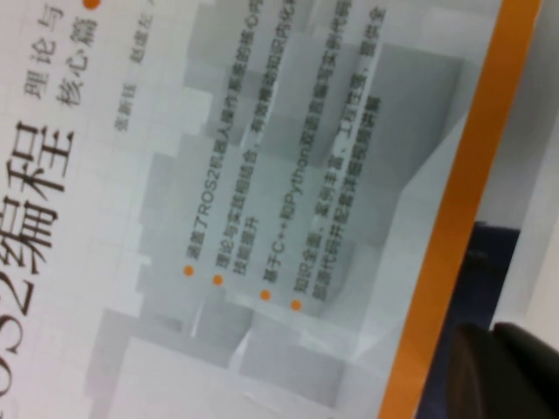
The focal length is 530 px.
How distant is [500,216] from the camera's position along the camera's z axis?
0.14 meters

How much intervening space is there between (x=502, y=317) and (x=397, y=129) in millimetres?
58

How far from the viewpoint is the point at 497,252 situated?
0.473 feet

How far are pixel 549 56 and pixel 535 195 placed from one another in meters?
0.04

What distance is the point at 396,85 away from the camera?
5.33 inches

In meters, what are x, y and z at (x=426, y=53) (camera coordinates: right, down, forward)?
(0.037, -0.042, 0.133)

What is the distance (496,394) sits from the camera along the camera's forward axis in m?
0.09

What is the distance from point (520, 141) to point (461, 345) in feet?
0.20

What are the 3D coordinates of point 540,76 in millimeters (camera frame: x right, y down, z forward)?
(69, -38, 140)

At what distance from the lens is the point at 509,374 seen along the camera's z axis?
9.2 centimetres

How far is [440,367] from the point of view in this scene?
0.484ft

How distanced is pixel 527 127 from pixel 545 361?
7.0cm

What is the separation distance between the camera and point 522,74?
5.55 inches

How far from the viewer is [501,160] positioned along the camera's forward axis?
143 millimetres

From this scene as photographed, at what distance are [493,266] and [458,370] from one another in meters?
0.04

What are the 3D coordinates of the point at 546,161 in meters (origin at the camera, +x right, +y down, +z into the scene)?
(0.071, -0.016, 0.141)

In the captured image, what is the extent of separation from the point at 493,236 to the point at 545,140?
1.11 inches

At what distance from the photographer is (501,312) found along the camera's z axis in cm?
14.4
